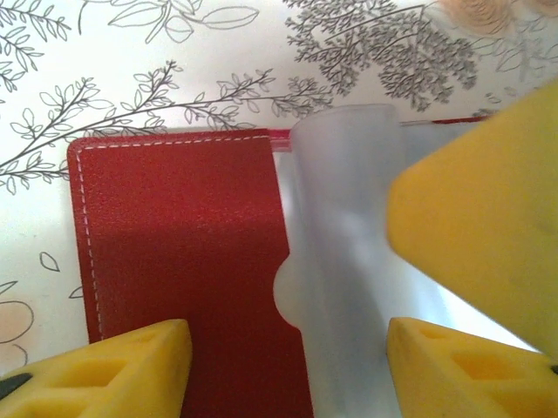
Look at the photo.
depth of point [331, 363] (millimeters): 103
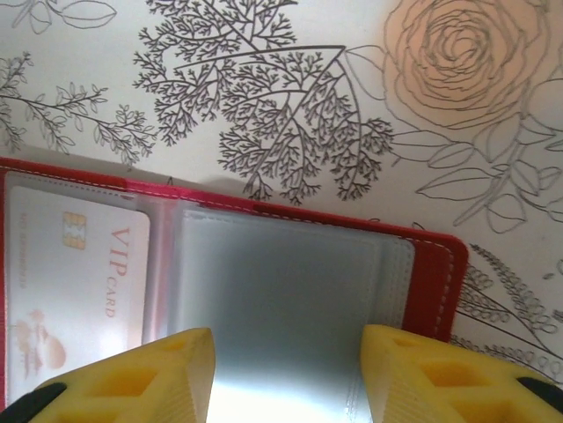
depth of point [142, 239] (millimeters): 104
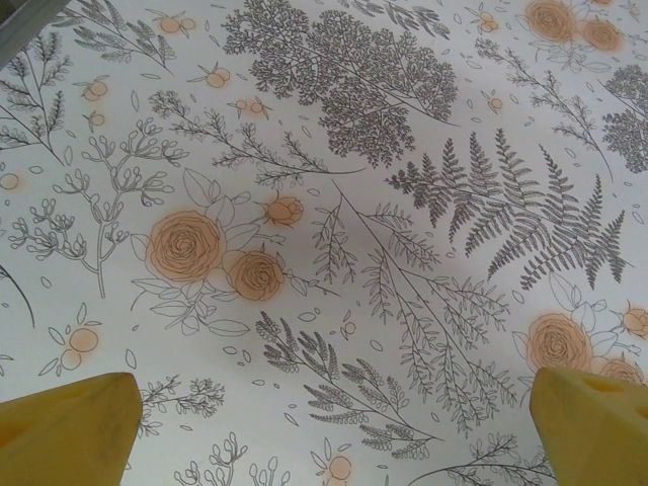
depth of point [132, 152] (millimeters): 219
